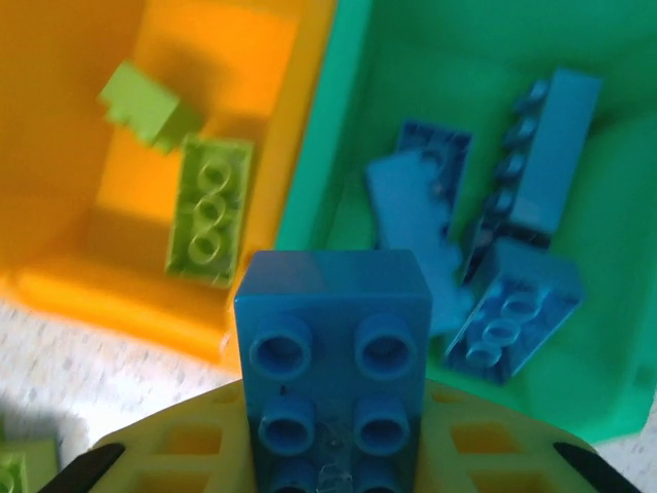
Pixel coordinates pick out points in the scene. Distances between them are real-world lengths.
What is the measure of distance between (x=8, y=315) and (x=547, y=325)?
0.868ft

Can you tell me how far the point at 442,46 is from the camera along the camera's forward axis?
18.7 cm

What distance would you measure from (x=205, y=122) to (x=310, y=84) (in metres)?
0.093

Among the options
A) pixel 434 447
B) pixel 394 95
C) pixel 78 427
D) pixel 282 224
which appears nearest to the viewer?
pixel 434 447

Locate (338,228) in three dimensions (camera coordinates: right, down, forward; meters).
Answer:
(0.004, -0.011, 0.194)

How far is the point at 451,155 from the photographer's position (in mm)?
175

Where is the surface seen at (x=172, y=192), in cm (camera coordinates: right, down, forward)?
(-8.0, -2.9, 20.3)

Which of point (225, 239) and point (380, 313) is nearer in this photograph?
point (380, 313)

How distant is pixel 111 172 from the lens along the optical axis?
202 millimetres

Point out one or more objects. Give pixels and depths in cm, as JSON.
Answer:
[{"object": "held blue brick", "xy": [335, 339], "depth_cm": 6.5}]

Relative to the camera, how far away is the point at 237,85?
199mm

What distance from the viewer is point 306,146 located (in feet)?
0.403

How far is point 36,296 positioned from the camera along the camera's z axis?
169 millimetres

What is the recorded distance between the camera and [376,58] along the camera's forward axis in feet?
0.612

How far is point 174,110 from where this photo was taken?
6.79 inches

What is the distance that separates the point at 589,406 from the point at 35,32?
236 millimetres

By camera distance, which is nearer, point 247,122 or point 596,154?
point 596,154

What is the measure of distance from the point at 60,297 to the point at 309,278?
0.496ft
